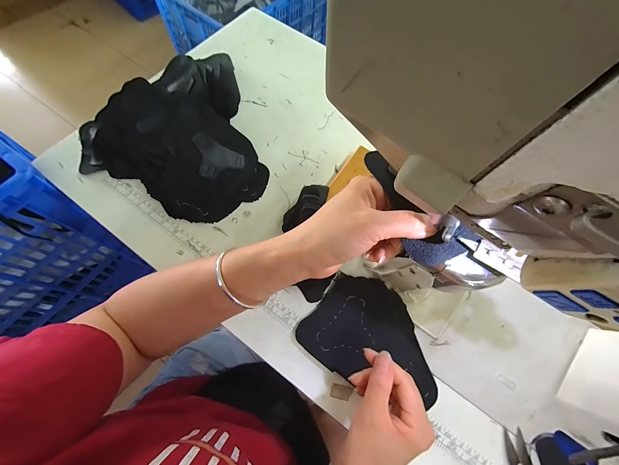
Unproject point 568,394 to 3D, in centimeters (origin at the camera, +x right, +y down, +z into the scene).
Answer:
(31.4, 19.6, 32.5)

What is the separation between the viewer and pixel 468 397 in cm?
33.9

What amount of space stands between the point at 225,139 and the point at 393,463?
0.453 meters

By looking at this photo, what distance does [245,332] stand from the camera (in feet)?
1.159

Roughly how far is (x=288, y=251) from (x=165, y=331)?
15.4cm

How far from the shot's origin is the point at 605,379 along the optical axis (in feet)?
0.979

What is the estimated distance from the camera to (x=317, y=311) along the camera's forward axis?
0.368 metres

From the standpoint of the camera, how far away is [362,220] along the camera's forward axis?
19.8 cm

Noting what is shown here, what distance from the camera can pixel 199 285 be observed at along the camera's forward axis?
0.832 feet

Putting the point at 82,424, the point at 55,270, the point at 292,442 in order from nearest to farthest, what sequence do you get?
the point at 82,424
the point at 292,442
the point at 55,270

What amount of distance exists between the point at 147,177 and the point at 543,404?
0.622m

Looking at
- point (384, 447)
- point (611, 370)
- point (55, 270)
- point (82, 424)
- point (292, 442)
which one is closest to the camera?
point (82, 424)

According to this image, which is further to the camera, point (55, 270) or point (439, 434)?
point (55, 270)

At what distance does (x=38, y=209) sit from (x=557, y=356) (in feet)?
2.558

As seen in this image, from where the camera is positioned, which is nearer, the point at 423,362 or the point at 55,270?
the point at 423,362

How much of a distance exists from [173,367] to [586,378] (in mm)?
607

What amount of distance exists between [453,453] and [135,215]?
0.538 m

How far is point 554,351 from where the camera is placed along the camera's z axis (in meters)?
0.355

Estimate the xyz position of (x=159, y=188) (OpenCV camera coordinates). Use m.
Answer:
(-0.228, -0.067, 0.407)

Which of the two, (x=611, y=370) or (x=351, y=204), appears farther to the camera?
(x=611, y=370)

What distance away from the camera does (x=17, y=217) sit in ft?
1.323

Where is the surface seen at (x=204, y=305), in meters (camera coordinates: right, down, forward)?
(-0.100, 0.069, 0.254)

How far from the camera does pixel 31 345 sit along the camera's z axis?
0.204 m
